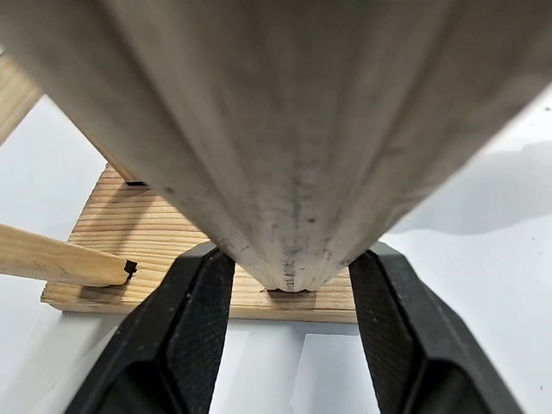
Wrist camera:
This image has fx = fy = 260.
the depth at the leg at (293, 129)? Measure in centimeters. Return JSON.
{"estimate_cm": 3.5}
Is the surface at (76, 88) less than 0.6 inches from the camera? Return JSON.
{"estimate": false}
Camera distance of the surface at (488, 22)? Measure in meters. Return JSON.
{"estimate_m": 0.026}
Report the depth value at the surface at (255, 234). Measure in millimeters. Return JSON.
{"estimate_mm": 60}
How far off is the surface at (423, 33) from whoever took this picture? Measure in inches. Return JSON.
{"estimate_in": 1.1}
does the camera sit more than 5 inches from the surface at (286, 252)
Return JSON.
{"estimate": false}
